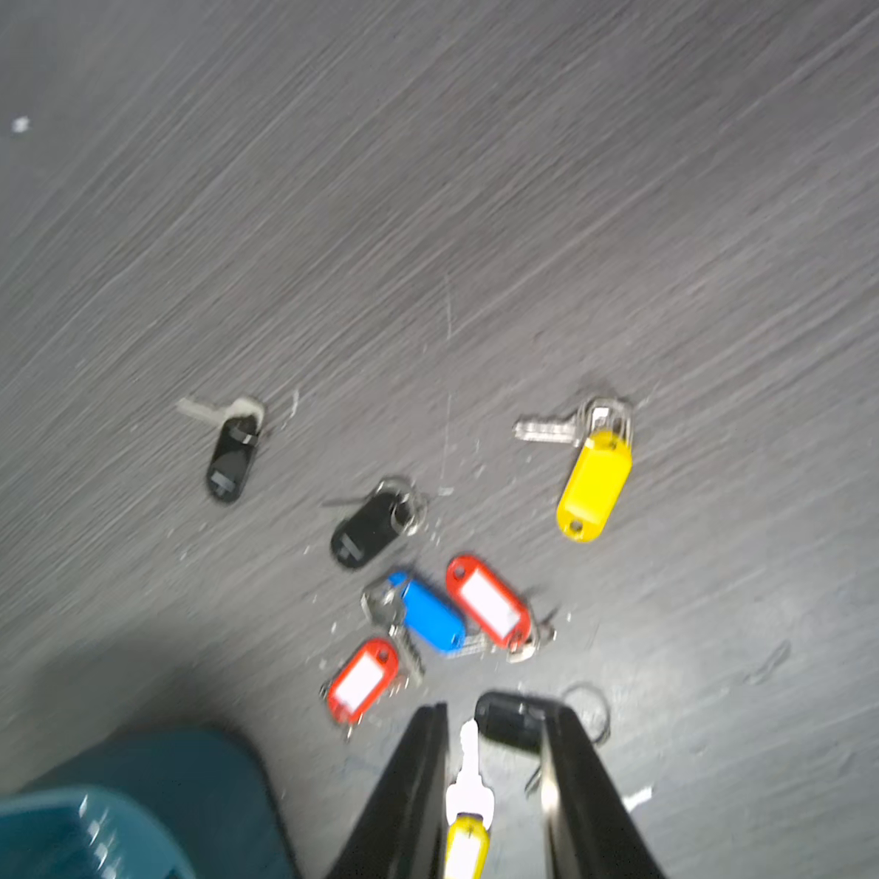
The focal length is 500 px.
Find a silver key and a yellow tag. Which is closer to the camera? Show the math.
Silver key: pixel (384, 604), depth ≈ 25.4 cm
Yellow tag: pixel (606, 456), depth ≈ 21.9 cm
Compare the depths: 21.9 < 25.4
Closer: yellow tag
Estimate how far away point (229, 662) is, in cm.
28.9
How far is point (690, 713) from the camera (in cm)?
23.1
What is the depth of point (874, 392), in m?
0.20
